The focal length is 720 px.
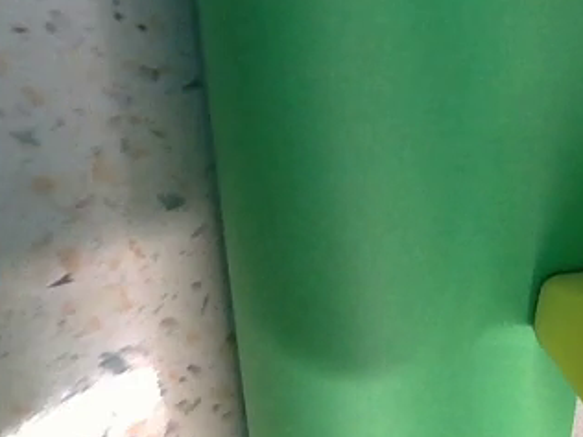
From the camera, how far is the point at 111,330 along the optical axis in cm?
11.1

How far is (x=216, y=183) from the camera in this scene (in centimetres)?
11.7

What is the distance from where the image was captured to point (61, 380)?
10.7 centimetres

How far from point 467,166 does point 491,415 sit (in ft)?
0.160

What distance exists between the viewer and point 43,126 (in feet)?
0.324

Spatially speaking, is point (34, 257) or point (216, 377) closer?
point (34, 257)

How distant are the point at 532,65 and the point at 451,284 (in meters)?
0.037

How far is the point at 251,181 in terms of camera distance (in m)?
0.106

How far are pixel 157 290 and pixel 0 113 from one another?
0.114ft

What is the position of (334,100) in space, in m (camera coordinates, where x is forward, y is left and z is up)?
(0.099, -0.006, 0.016)

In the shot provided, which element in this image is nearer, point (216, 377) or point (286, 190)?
point (286, 190)

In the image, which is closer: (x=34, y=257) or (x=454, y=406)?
(x=34, y=257)

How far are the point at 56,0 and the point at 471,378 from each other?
0.087m

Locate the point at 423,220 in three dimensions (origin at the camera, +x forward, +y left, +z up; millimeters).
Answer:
(108, -20, 0)

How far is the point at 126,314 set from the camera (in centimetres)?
11.2

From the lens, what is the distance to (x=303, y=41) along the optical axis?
0.316 ft

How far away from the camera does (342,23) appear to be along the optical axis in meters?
0.095

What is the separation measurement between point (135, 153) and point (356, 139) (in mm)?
32

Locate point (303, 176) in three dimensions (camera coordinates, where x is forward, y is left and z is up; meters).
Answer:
(0.102, -0.002, 0.006)

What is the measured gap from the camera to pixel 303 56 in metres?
0.097
